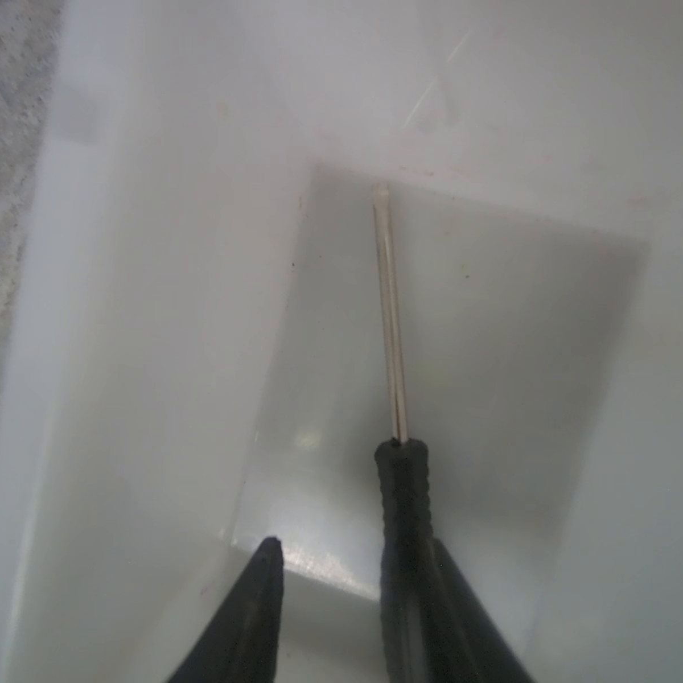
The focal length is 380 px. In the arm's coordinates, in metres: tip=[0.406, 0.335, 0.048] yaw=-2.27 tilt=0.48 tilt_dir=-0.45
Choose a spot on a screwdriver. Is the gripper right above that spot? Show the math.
Screwdriver: at (403, 492)
Going straight down, the gripper lands at: (377, 508)
Offset right in the picture ≈ 0.009 m
Offset up in the picture ≈ 0.013 m
Picture right, in the arm's axes = (cos(yaw), sin(yaw)) = (cos(-2.27), sin(-2.27)) = (-0.644, -0.765)
Picture up, in the arm's axes = (-sin(yaw), cos(yaw)) = (0.765, -0.644)
Move = offset right × picture right + offset up × picture up = 0.009 × (-0.644, -0.765) + 0.013 × (0.765, -0.644) = (0.004, -0.015) m
Goal = tip + move = (0.406, 0.335) + (0.004, -0.015) = (0.410, 0.320) m
Length of the move = √(0.004² + (-0.015)²) = 0.016 m
Lined up (within 0.02 m)? 0.016 < 0.02, so yes
